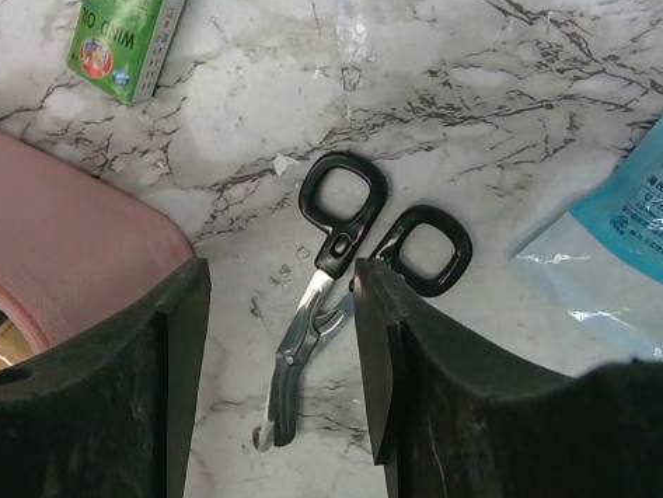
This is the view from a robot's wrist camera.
Input: What forward advance puts the fingertips level with the teal plastic packet? (in centimetres) A rough figure will do. Number only.
Output: 1
Input: Is the teal plastic packet sitting left or right of the fingertips?
Output: right
Input: In which direction and by how much should the end effector translate sideways to align with the scissors? (in centimetres) A rough figure will do. Number only. Use signs: + is right.
Output: +1
Input: What is the distance between the camera and the scissors? (in centimetres) A rough figure will do. Number only.
Output: 23
